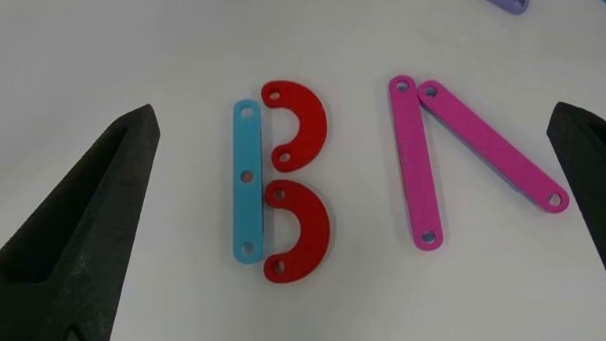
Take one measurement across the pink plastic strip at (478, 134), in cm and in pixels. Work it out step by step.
Real span ≈ 13.2 cm
Opposite edges: (421, 86), (564, 208)
Span in pixels = √((564 - 421)² + (208 - 86)²) = 188 px
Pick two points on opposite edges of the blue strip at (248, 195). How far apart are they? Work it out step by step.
Real span ≈ 12.0 cm
Opposite edges: (248, 99), (248, 263)
Span in pixels = 263 - 99 = 164 px
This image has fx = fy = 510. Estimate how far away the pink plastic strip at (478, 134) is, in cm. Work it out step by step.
Depth = focal length × real span / span in pixels = 510 × 13.2 / 188 = 35.8 cm
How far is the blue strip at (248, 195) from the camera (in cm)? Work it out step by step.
Depth = focal length × real span / span in pixels = 510 × 12.0 / 164 = 37.3 cm
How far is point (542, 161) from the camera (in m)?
0.363
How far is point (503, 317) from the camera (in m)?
0.327
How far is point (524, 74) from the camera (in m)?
0.388
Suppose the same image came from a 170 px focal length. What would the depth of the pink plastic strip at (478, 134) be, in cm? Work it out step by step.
Depth = focal length × real span / span in pixels = 170 × 13.2 / 188 = 11.9 cm
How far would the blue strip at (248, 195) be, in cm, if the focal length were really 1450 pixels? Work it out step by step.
Depth = focal length × real span / span in pixels = 1450 × 12.0 / 164 = 106.1 cm
